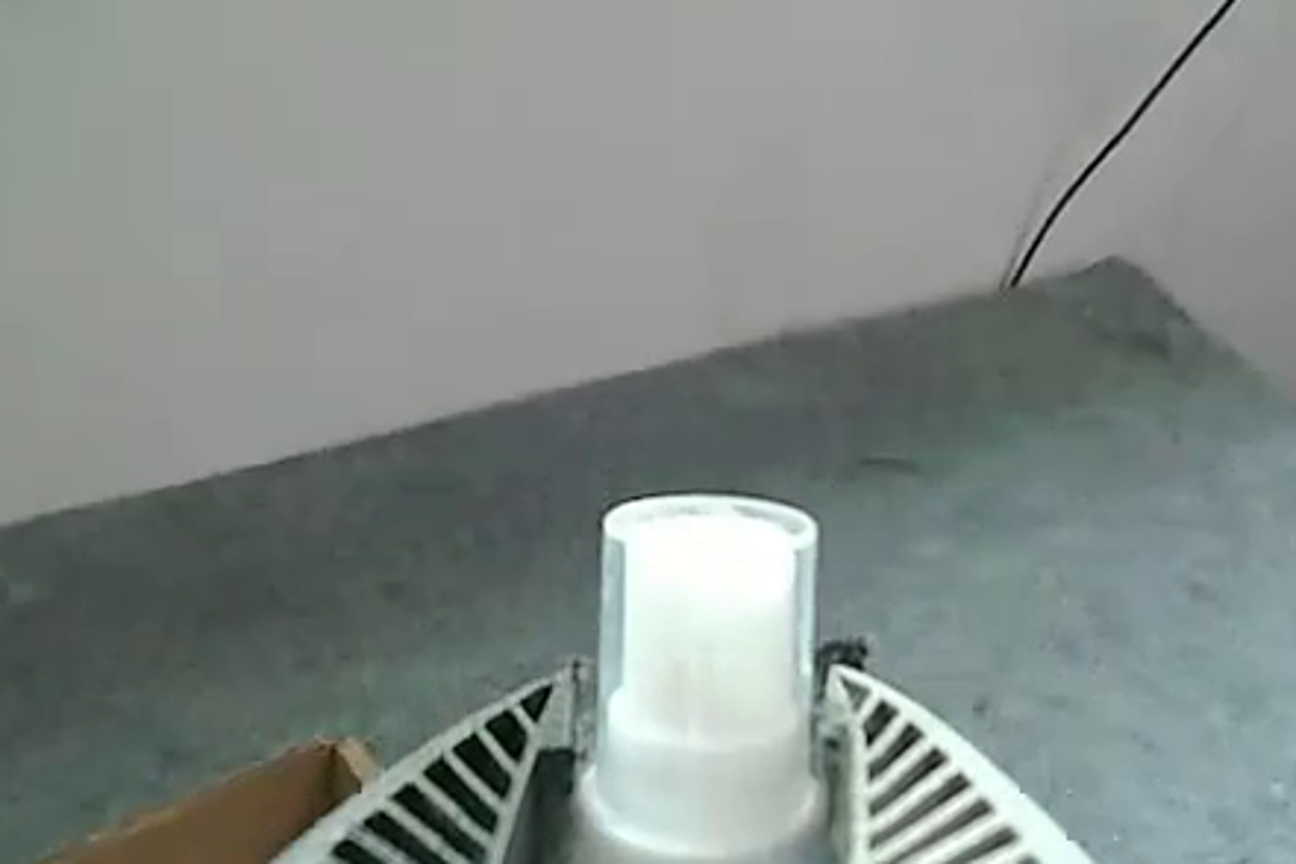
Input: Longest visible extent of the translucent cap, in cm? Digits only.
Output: 3.4
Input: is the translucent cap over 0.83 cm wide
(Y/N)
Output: Y
